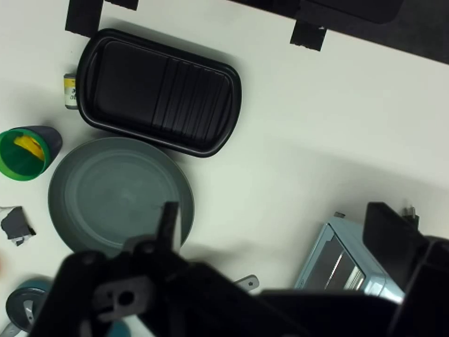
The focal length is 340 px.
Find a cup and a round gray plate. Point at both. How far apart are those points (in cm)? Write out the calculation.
Cup: at (12, 161), depth ≈ 53.1 cm
Round gray plate: at (124, 192), depth ≈ 62.1 cm
Offset in the image plane ≈ 16.0 cm
Depth offset = 62.1 - 53.1 = 9.0 cm
Total distance = √(offset in the image plane² + depth offset²) = √(16.0² + 9.0²) = 18.4 cm
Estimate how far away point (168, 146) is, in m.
0.568
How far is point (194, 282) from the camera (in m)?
0.091
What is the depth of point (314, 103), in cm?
57.4
